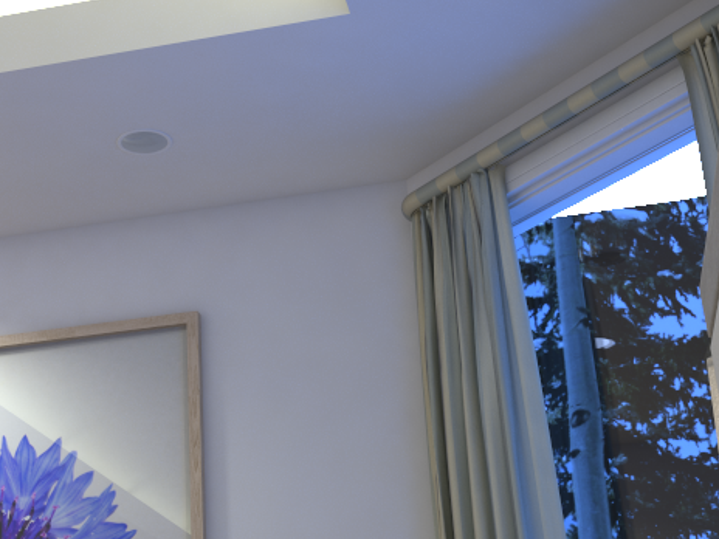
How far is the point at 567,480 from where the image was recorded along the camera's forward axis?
3.10 metres

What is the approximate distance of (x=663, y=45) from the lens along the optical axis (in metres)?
2.88

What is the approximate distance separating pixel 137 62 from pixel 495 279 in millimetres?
956

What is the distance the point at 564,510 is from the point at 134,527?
1.07 meters

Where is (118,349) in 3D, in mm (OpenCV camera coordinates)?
(-638, 211, 3604)

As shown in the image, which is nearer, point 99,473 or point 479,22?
point 479,22

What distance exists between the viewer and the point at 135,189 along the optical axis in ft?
11.8

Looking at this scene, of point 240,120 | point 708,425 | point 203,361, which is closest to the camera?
point 708,425

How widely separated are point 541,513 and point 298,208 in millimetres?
1114

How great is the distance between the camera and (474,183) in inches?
130

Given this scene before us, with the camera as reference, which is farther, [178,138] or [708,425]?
[178,138]

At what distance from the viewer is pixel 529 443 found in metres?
3.05

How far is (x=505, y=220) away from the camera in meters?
3.25

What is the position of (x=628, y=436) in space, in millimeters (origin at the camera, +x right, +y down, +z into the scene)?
(568, 353, 2985)

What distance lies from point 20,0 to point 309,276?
3.37 ft

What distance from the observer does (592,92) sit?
119 inches

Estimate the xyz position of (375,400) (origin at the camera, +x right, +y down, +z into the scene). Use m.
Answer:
(0.04, 0.33, 3.44)

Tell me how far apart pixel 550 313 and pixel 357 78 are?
71 cm

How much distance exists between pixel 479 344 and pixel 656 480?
0.51 meters

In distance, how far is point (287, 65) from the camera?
3.06 m

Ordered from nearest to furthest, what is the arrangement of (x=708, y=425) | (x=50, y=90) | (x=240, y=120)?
(x=708, y=425) < (x=50, y=90) < (x=240, y=120)

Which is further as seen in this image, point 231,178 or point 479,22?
point 231,178

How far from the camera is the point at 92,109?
10.4 feet
